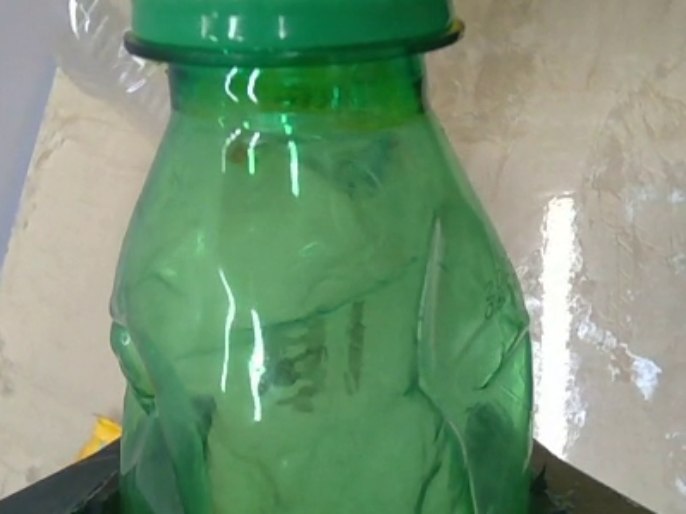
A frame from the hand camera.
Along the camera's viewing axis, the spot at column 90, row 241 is 0.603 m out.
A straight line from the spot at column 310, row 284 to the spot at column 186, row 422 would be 0.020 m long.
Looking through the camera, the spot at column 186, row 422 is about 0.071 m away.
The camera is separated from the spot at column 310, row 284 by 0.069 m.
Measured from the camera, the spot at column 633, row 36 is 0.450 m away.
